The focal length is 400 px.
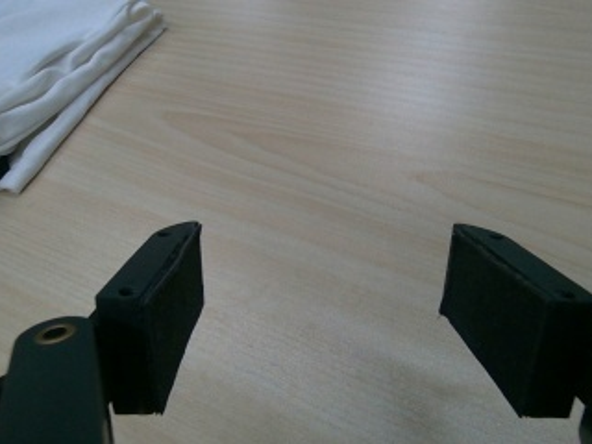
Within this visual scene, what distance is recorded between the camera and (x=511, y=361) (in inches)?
3.05

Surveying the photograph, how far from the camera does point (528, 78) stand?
0.732 ft

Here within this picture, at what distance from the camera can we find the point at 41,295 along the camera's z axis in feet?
0.534

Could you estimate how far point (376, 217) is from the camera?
0.175 m

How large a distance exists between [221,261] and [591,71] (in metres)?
0.224

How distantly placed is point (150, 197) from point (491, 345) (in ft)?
0.521

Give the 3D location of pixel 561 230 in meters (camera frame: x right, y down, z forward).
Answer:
(0.107, 0.003, 0.164)

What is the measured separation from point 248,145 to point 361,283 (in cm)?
9.7

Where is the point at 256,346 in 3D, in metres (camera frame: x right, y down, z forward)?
(-0.014, 0.045, 0.144)

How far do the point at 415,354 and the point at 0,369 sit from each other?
0.497 ft

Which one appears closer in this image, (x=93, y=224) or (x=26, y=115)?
(x=93, y=224)

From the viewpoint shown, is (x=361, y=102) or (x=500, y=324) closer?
(x=500, y=324)

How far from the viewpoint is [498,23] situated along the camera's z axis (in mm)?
260

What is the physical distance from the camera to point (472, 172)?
0.608ft

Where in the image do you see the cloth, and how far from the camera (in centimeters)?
(8,76), 22.5 centimeters

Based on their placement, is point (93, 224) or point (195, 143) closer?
point (93, 224)

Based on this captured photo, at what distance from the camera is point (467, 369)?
13.5cm

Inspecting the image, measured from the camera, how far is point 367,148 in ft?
0.656
